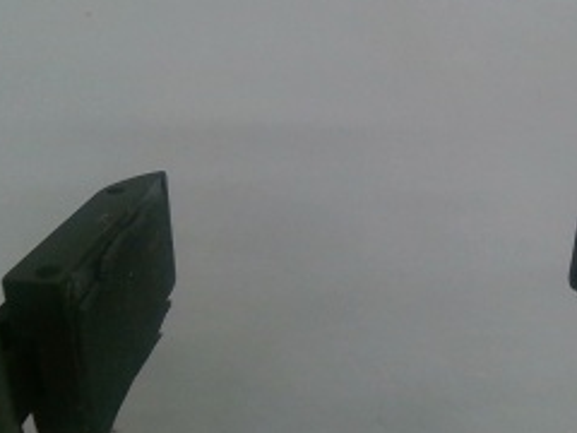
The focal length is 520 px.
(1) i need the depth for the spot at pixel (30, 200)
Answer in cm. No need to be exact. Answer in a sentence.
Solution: From the viewpoint of this photo, the spot at pixel (30, 200) is 15 centimeters away.
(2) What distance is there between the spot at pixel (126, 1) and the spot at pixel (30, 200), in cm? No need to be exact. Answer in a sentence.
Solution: A string stretched from the spot at pixel (126, 1) to the spot at pixel (30, 200) would measure 10 centimeters.
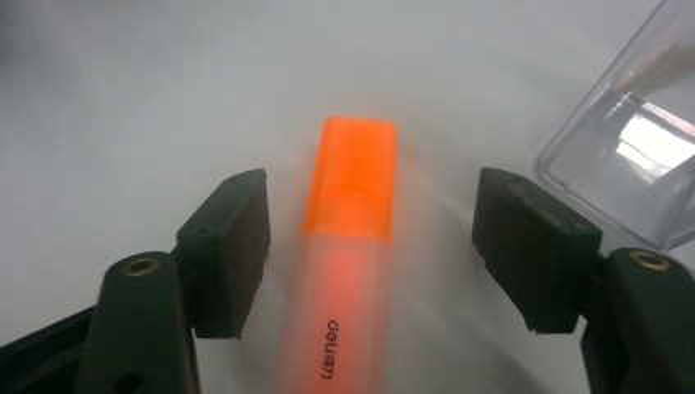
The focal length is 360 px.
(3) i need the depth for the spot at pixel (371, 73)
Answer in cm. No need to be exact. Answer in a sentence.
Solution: From the viewpoint of this photo, the spot at pixel (371, 73) is 14 centimeters away.
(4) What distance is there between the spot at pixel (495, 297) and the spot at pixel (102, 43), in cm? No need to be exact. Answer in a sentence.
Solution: A string stretched from the spot at pixel (495, 297) to the spot at pixel (102, 43) would measure 18 centimeters.
